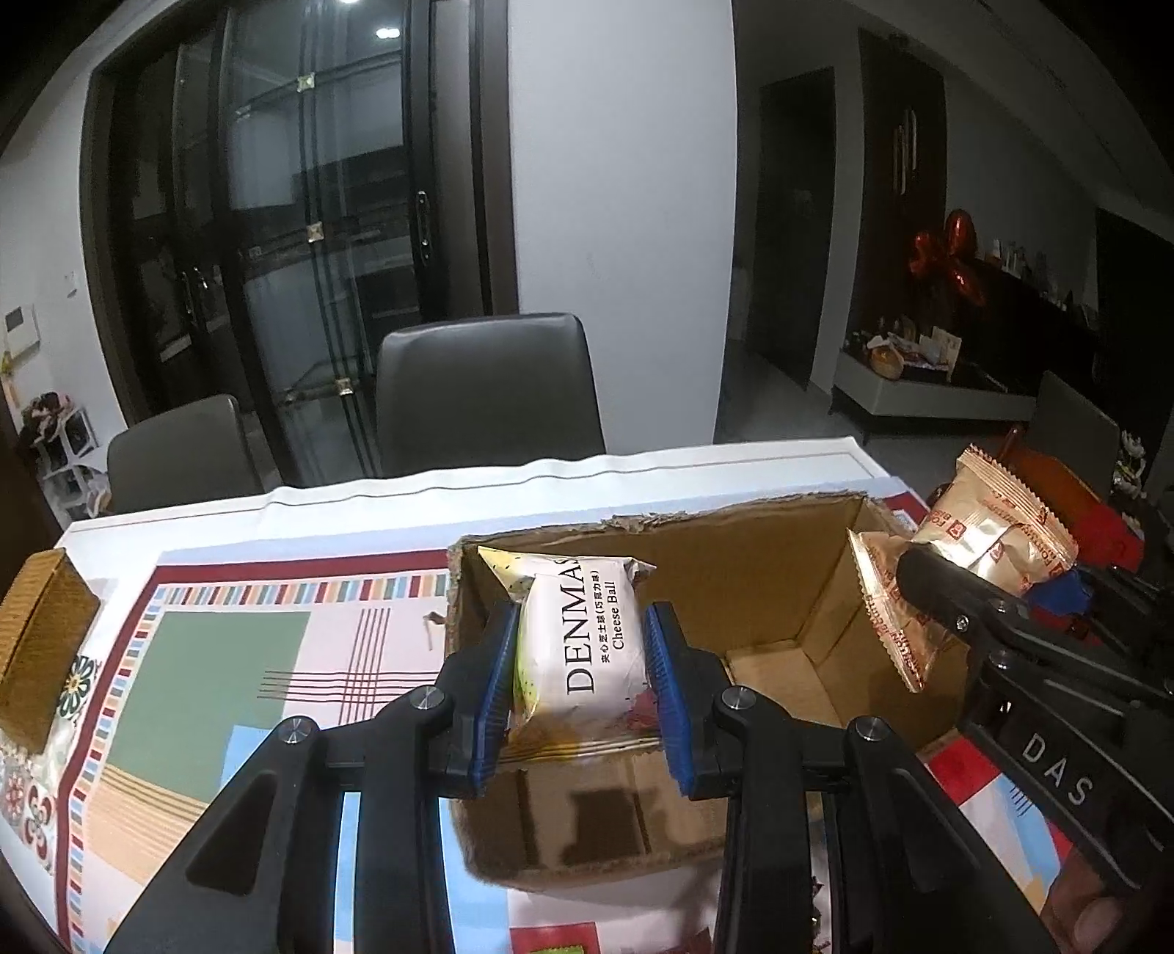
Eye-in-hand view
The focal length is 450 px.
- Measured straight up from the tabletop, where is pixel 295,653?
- 0.0cm
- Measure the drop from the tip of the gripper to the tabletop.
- 17.7cm
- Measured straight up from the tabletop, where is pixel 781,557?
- 11.1cm
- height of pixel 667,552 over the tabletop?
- 13.0cm
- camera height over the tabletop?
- 28.2cm
